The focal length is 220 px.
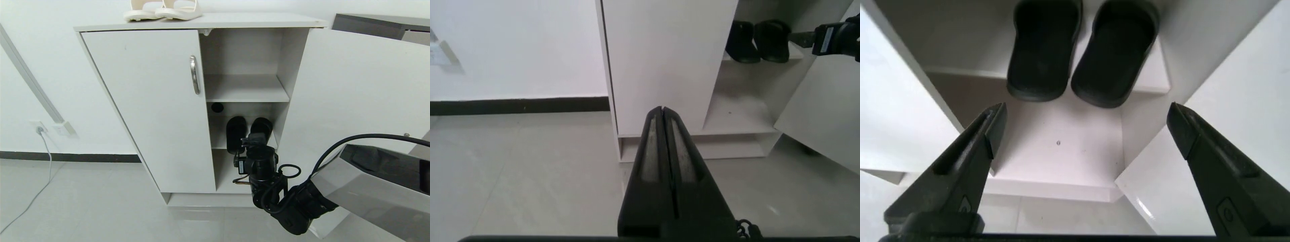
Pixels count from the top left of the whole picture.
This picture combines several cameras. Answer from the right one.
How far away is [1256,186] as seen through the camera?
77mm

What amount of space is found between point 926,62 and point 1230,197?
28.4cm

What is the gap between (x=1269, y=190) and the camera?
75 mm

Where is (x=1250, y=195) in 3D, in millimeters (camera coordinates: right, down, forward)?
(60, 25, 74)

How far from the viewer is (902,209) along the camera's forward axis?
6.3 centimetres

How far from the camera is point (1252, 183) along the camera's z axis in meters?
0.078

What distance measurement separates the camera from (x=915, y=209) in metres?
0.064

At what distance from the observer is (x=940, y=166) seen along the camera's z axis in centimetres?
7.9

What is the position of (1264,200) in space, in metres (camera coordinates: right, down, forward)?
(0.063, 0.026, 0.072)

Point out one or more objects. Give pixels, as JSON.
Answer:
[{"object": "black slippers", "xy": [1104, 59]}]

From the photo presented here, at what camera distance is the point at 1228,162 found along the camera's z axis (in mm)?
84

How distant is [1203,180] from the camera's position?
97 mm
